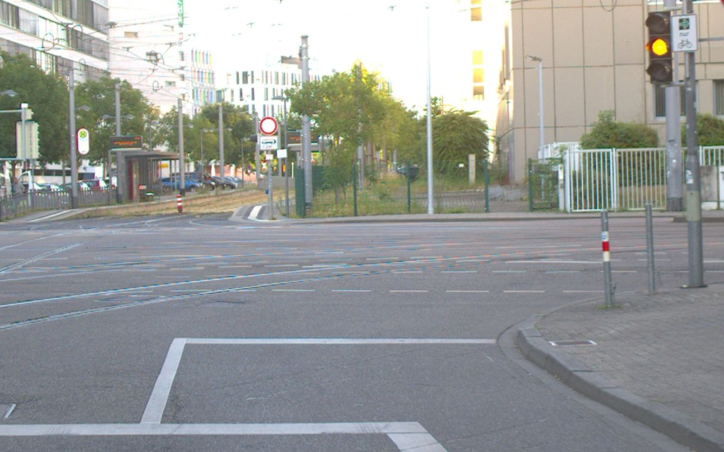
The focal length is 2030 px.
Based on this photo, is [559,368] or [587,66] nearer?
[559,368]

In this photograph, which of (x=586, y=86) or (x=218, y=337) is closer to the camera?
(x=218, y=337)

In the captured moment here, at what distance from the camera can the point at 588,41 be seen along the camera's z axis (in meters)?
79.8

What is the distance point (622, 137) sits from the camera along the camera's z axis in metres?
67.4

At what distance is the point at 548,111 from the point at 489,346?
6238 centimetres

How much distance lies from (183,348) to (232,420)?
494cm

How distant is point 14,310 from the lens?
23.0 meters

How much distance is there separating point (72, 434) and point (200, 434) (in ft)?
2.56

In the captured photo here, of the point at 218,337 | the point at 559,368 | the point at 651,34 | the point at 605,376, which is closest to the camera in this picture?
the point at 605,376

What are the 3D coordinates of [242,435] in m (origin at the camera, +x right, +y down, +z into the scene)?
(-0.71, 1.24, 12.11)

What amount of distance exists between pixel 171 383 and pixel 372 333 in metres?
4.61

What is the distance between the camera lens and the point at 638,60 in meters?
79.7

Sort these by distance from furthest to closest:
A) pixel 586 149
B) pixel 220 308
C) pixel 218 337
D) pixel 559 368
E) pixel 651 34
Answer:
pixel 651 34 → pixel 586 149 → pixel 220 308 → pixel 218 337 → pixel 559 368

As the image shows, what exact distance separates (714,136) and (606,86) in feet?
42.9

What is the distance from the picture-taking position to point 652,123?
67591mm

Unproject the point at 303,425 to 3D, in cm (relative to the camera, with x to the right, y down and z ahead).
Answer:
(-36, 124, 1272)

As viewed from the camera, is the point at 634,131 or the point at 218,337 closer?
the point at 218,337

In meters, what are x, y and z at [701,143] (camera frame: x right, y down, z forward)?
(11.21, -2.71, 67.56)

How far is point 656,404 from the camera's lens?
13.2 meters

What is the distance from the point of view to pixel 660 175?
67.2m

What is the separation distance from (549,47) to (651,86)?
167 inches

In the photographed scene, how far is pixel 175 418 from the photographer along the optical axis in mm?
12924

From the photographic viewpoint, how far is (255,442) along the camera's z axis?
1186 cm
